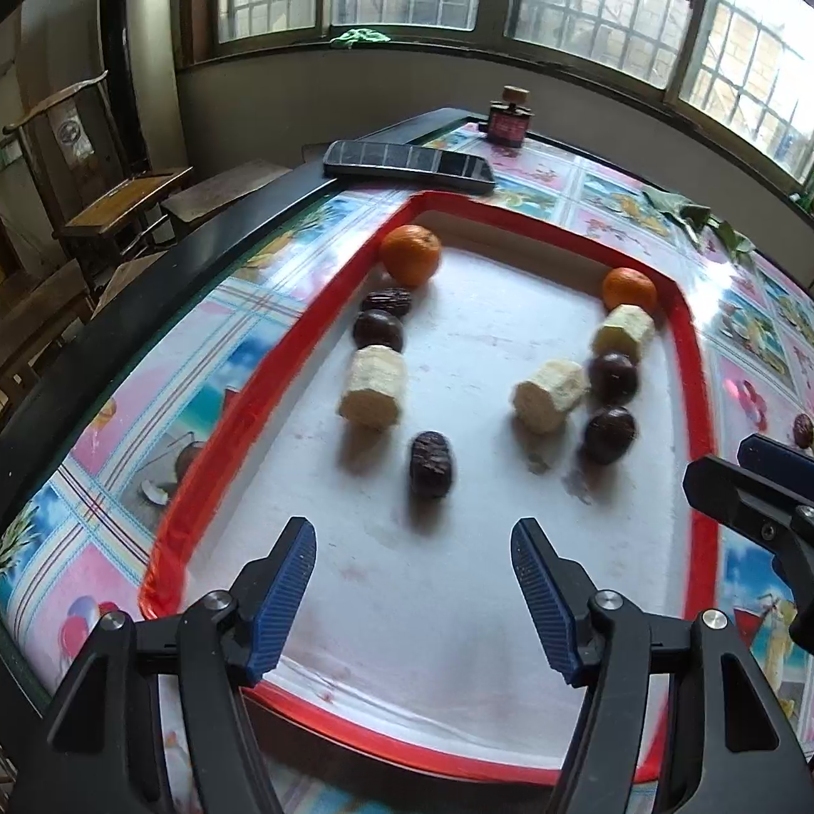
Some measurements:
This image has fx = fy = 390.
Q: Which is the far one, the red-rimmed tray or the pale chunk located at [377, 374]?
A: the red-rimmed tray
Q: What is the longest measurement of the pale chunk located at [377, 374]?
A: 34 millimeters
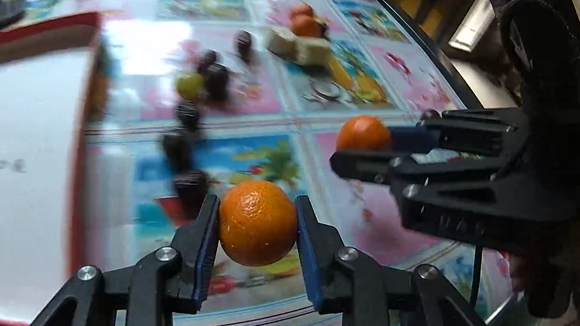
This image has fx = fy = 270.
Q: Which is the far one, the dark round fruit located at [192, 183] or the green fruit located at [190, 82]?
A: the green fruit
